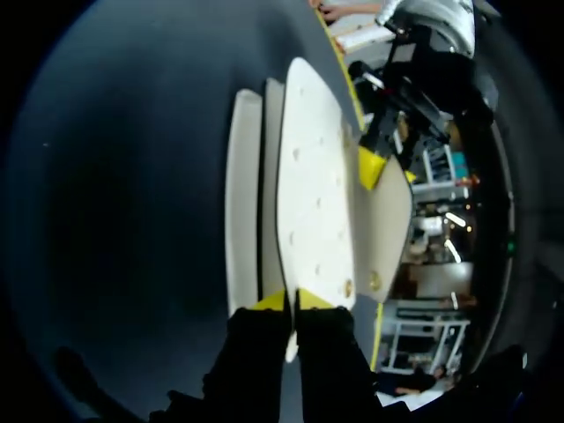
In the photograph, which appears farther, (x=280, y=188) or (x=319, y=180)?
(x=319, y=180)

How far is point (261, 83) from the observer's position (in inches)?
6.09

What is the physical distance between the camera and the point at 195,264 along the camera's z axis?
0.101 metres

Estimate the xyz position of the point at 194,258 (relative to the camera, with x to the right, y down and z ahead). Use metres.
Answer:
(-0.059, 0.023, 0.101)

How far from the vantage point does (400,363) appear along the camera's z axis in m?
2.393

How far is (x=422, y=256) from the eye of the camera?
10.686ft

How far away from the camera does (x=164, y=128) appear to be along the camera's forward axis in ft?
0.285

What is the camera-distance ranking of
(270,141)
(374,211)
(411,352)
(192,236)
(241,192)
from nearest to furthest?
(192,236) < (241,192) < (270,141) < (374,211) < (411,352)

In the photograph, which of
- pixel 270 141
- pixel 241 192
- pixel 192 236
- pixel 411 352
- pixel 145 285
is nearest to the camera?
pixel 145 285

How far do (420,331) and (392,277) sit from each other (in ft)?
10.896

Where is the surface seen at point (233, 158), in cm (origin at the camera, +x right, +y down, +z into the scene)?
(-4.2, -4.5, 12.7)

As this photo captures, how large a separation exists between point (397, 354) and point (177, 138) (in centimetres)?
413.0

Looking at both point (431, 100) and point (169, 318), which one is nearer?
point (169, 318)

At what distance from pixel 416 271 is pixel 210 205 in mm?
4294

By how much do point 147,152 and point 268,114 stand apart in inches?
4.36

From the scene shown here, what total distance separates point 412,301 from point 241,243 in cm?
319.3

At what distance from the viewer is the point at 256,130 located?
144 mm

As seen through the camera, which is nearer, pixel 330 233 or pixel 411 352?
pixel 330 233

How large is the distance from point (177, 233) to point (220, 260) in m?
0.034

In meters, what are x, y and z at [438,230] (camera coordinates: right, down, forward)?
(3.053, 0.221, 3.021)

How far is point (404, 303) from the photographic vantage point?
2383 millimetres

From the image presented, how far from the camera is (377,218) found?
0.173 m

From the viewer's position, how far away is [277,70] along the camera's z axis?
176 mm
